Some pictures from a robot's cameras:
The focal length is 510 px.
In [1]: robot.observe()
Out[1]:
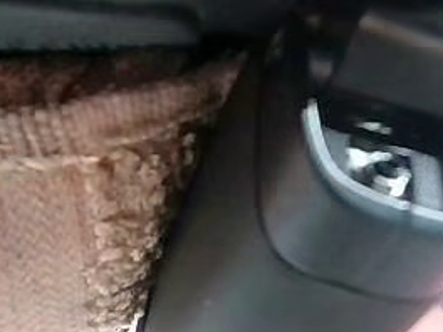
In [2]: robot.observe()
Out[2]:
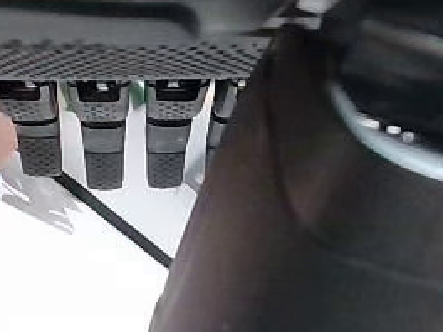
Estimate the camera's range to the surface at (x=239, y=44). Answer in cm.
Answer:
7.4 cm
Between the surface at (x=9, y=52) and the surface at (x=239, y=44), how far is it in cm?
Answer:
3.5 cm
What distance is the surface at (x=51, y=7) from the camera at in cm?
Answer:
5.8 cm
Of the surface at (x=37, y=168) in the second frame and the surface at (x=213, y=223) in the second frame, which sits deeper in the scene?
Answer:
the surface at (x=37, y=168) in the second frame
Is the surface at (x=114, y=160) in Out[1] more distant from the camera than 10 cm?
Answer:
no
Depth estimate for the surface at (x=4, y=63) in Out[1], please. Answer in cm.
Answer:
6.9 cm
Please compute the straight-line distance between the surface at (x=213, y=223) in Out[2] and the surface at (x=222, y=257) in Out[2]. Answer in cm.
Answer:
0.5 cm
